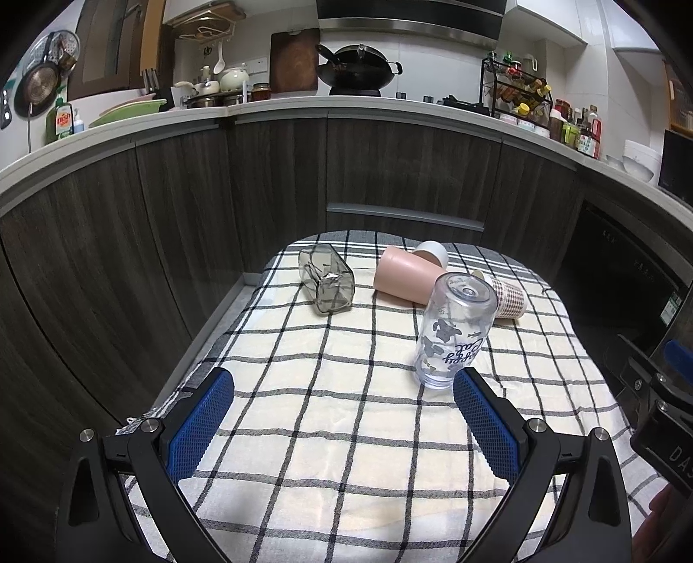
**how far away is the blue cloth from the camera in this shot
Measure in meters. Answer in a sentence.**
I can't spot any blue cloth.

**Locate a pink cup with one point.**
(407, 279)

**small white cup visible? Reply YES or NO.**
YES

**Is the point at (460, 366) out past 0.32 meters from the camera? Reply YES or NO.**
NO

